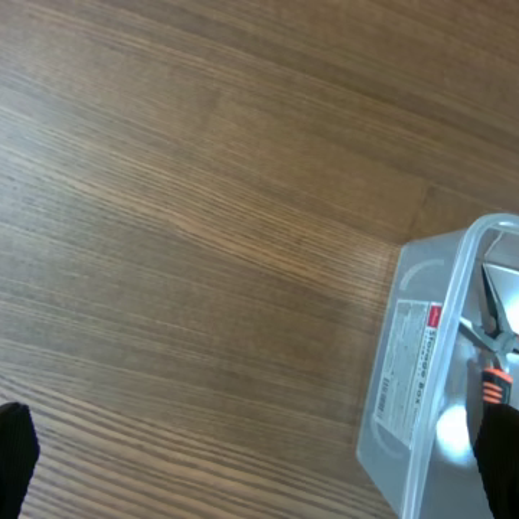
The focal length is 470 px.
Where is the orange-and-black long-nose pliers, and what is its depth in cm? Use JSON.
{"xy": [495, 336], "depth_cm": 33.8}
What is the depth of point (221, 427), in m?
0.315
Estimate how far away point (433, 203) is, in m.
0.343
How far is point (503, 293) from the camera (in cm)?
34.9
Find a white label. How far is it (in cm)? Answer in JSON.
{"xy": [414, 323], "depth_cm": 27.7}
